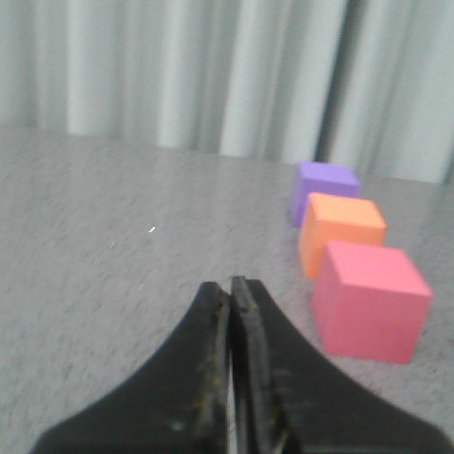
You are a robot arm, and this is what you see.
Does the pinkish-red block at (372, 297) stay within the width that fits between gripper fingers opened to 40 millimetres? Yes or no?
no
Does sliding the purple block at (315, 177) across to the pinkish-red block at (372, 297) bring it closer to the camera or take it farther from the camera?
closer
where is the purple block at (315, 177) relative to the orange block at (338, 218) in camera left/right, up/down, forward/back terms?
left: 1 millimetre; up: 41 millimetres; forward: 99 millimetres
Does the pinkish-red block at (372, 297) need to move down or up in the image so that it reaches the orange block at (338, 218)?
up
